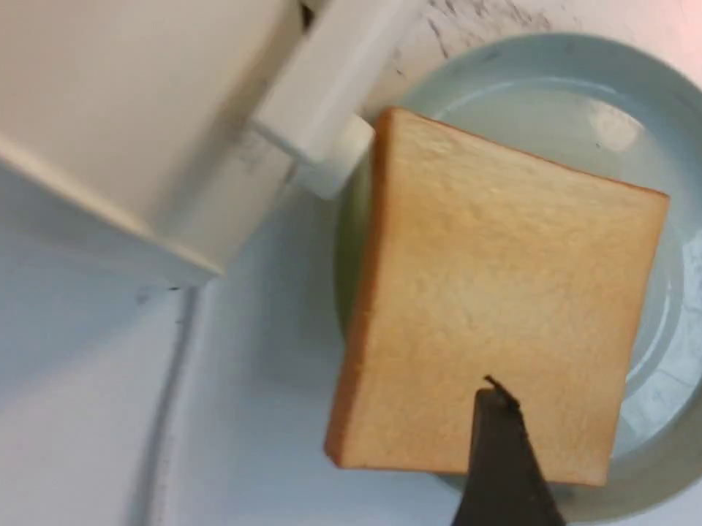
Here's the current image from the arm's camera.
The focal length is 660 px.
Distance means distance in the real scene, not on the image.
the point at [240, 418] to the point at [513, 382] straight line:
107 mm
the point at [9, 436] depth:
254 mm
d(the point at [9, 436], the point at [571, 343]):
213 mm
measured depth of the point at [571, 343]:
245 mm
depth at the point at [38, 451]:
255 mm
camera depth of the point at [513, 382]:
238 mm
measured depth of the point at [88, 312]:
257 mm
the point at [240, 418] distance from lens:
263 mm
